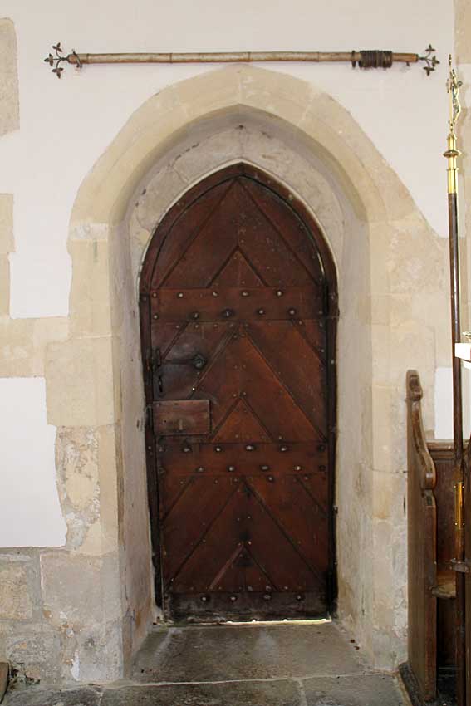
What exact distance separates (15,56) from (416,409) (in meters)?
2.19

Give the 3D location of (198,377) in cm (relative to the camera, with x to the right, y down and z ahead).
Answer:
(-18, 12, 382)

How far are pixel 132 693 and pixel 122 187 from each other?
2.10 m

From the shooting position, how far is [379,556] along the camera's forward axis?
3.35 metres

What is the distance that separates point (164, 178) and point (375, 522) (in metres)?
1.84

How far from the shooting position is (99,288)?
3271 mm

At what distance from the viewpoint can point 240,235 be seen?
12.4 ft

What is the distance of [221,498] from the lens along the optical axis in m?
3.88

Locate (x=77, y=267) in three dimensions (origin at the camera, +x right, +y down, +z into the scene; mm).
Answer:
(-657, -354, 3262)

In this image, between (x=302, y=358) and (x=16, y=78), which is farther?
(x=302, y=358)

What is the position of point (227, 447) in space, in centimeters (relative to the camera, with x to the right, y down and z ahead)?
(-4, 46, 385)

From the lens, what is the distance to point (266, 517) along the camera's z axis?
12.8 feet

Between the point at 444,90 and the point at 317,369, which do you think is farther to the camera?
the point at 317,369

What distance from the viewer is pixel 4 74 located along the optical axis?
3.23 m

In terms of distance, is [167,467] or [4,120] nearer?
[4,120]

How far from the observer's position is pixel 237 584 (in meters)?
3.93

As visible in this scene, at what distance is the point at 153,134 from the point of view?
3227mm

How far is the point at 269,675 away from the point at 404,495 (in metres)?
0.97

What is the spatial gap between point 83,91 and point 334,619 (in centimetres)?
273

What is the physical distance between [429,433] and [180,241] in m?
1.48

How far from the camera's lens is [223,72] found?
322 cm
